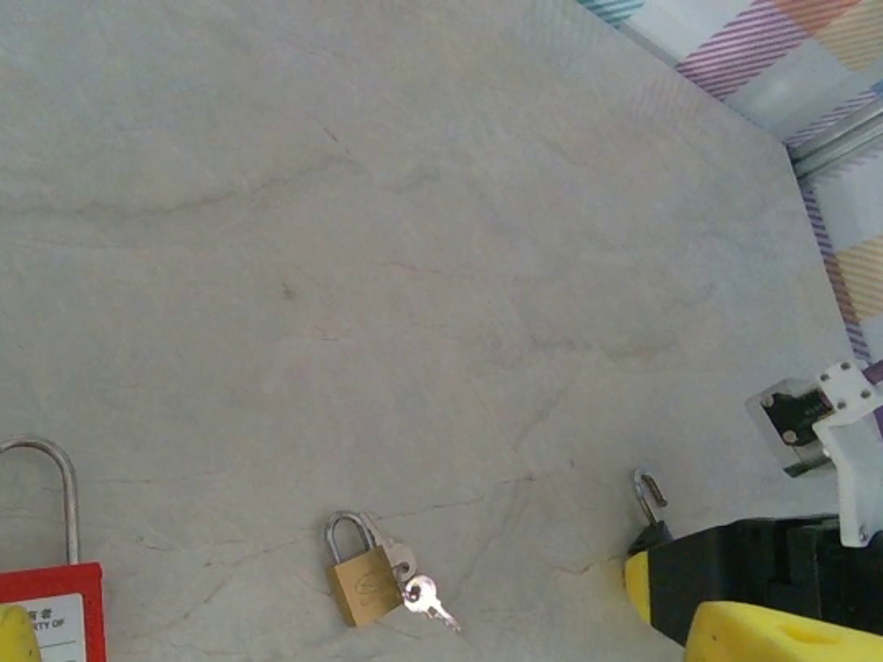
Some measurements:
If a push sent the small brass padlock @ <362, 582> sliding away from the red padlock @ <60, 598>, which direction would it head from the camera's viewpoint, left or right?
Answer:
right
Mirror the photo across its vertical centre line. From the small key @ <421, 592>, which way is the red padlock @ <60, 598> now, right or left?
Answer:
right
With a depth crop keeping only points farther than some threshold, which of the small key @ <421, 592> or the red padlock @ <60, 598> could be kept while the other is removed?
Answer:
the small key
